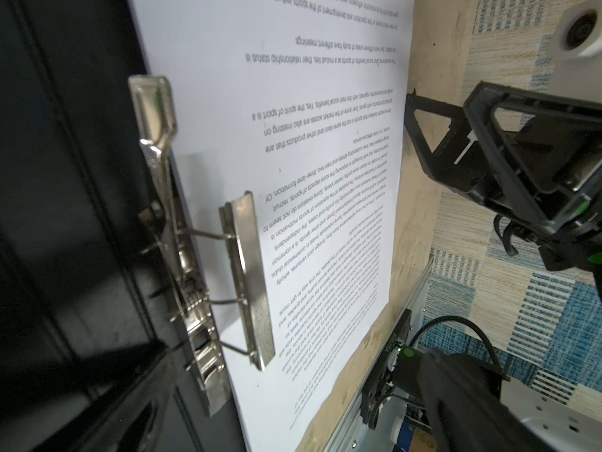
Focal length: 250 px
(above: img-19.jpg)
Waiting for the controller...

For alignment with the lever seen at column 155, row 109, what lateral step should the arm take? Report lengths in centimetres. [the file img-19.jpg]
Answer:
4.0 cm to the left
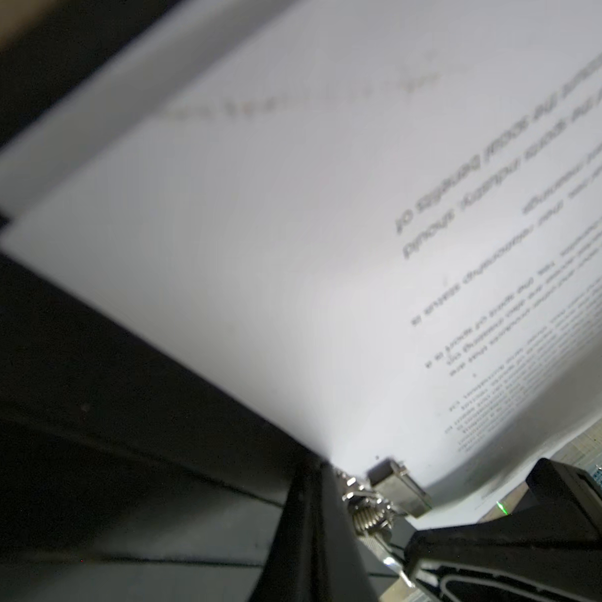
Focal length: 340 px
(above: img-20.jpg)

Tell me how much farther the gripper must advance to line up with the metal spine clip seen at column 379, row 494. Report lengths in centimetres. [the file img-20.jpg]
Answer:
1.9 cm
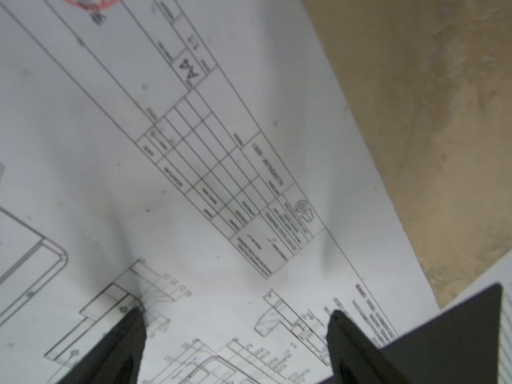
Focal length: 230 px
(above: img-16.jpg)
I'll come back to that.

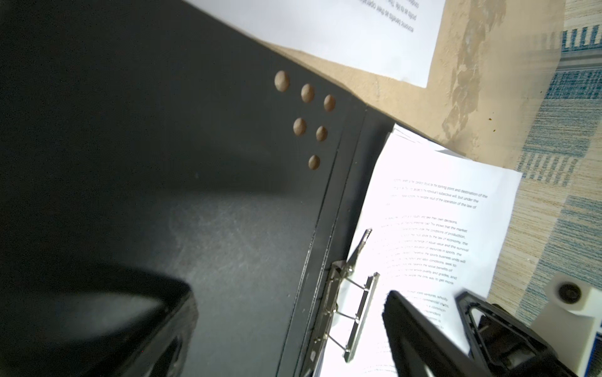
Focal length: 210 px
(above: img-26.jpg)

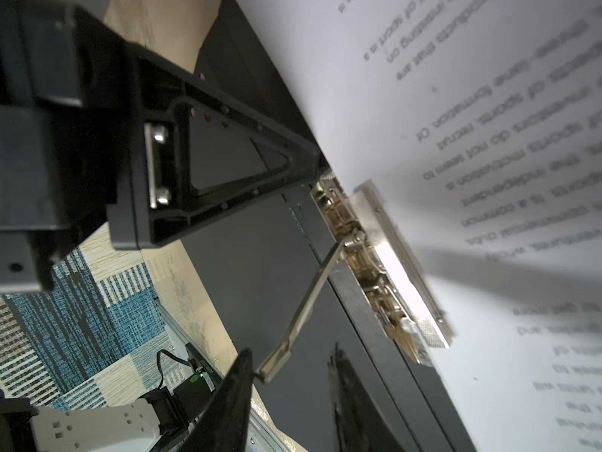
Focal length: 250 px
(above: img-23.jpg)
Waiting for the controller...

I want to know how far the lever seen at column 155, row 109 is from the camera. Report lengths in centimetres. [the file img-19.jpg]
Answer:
7.2 cm
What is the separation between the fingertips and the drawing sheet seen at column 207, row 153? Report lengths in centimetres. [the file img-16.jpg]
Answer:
6.7 cm
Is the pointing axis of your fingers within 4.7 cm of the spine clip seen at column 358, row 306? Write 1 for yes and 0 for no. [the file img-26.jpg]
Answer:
0
